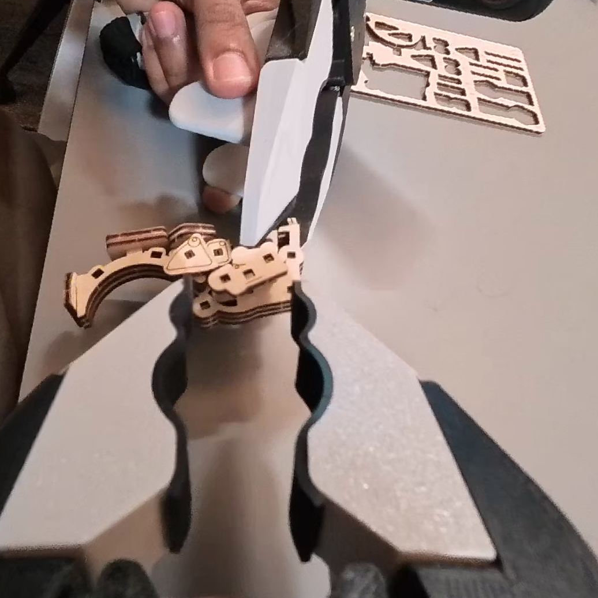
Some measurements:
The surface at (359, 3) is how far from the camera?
Approx. 22.8 cm
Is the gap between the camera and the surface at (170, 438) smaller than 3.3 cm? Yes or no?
No
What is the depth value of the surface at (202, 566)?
Approx. 14.6 cm
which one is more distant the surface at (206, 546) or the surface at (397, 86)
The surface at (397, 86)
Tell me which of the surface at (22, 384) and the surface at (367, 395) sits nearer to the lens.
The surface at (367, 395)
